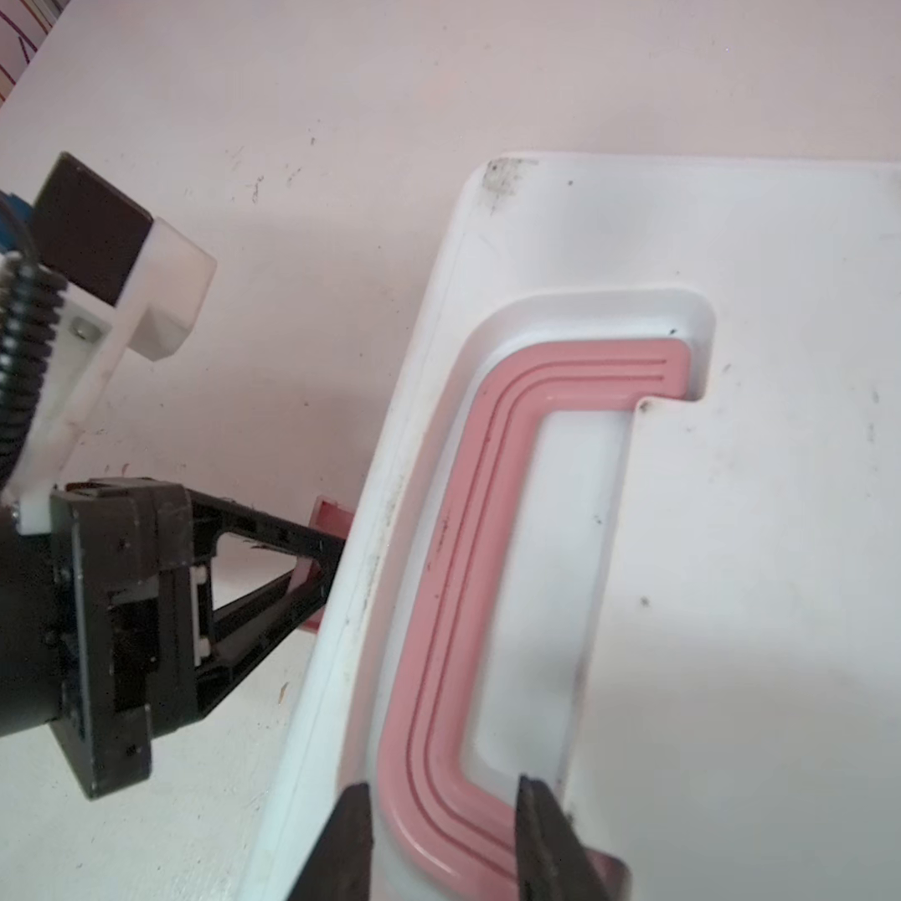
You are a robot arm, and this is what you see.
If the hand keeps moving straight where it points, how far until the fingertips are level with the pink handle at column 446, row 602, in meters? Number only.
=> 0.053
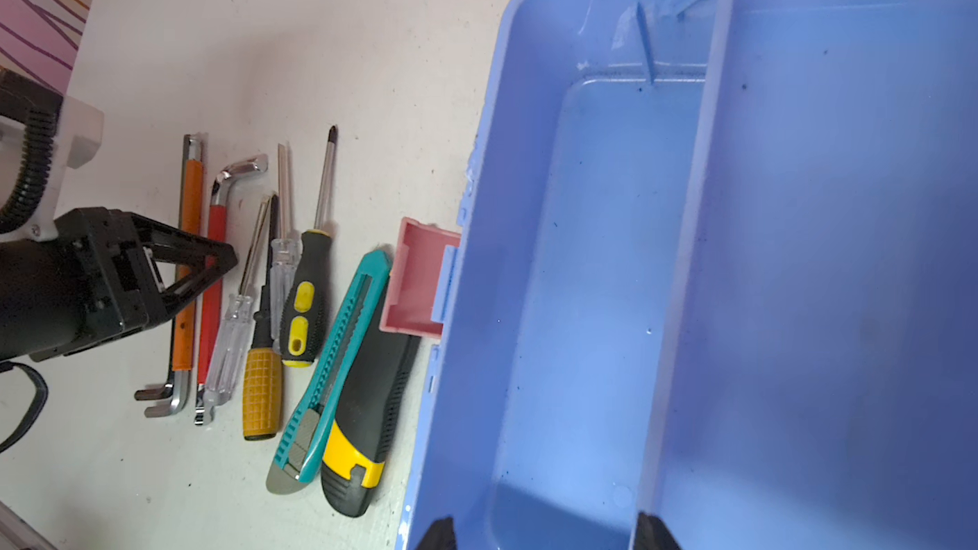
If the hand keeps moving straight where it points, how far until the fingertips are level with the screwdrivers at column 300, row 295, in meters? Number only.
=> 0.203
